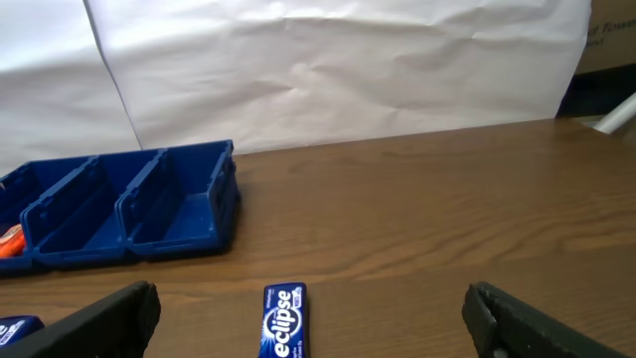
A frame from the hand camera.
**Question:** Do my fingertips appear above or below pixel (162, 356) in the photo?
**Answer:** Above.

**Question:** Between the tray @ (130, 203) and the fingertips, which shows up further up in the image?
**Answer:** The tray @ (130, 203).

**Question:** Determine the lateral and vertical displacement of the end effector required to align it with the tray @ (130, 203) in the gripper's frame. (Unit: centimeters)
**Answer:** Left: 20.7 centimeters, down: 11.4 centimeters.

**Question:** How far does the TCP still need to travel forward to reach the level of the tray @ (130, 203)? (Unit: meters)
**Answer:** 0.223 meters.

